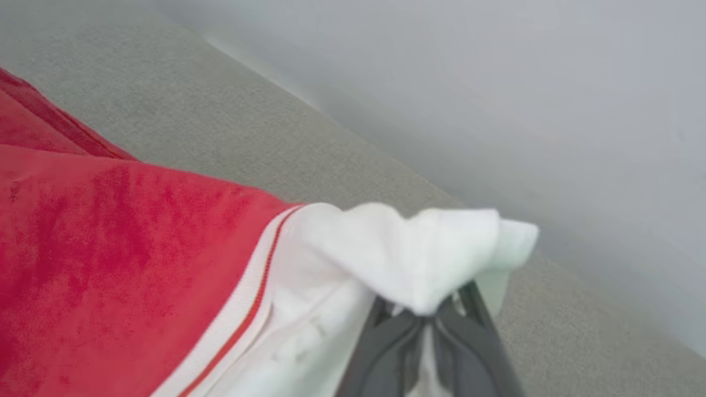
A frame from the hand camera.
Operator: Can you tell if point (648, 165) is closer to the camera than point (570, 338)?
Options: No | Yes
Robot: No
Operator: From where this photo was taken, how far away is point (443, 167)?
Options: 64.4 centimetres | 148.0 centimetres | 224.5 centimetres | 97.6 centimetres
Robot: 64.4 centimetres
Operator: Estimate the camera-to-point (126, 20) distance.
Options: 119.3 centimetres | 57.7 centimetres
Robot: 57.7 centimetres
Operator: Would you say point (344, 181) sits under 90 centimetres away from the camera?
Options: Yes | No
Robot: Yes
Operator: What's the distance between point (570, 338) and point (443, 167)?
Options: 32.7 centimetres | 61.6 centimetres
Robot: 32.7 centimetres
